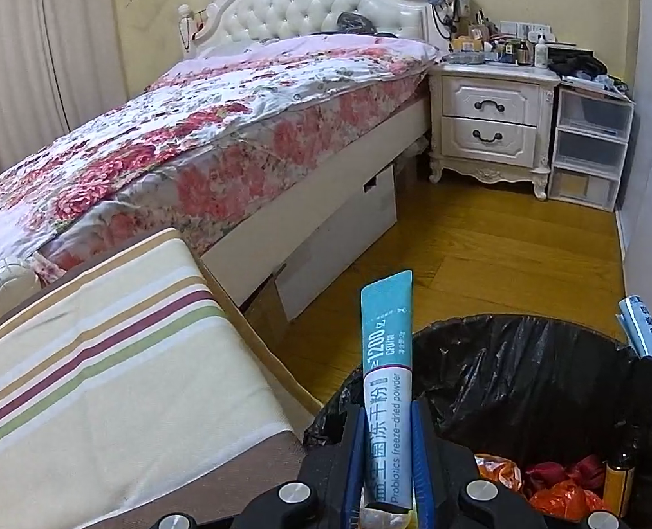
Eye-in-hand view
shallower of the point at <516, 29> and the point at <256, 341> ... The point at <256, 341>
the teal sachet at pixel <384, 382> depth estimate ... 11.7 centimetres
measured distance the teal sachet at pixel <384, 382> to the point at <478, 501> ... 5.7 centimetres
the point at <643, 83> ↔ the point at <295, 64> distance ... 134.3 centimetres
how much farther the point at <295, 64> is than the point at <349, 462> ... 130.4 centimetres
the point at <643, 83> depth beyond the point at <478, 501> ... 97.4 centimetres
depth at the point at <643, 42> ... 101.6 centimetres
